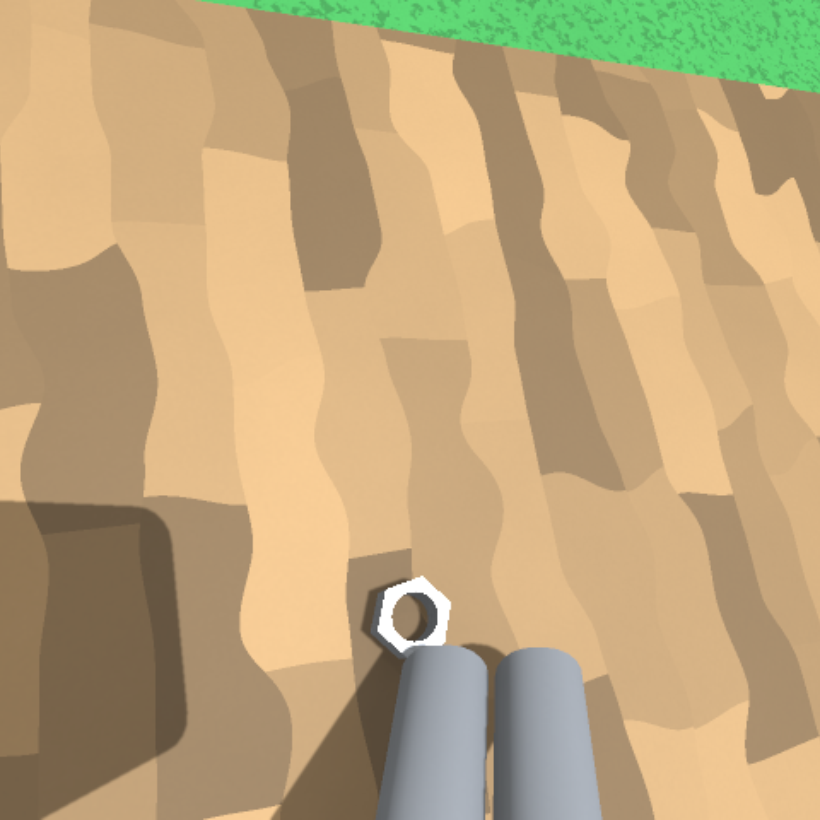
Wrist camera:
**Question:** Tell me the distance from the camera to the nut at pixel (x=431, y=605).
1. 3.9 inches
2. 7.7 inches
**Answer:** 1

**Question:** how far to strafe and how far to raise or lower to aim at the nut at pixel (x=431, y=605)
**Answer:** 0.3 inches left, 0.2 inches up

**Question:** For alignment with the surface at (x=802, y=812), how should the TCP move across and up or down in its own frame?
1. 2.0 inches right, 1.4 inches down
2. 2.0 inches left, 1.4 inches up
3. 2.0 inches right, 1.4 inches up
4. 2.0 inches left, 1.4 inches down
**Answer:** 1

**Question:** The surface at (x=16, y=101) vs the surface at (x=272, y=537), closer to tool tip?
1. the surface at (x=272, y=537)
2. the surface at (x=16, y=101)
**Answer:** 1

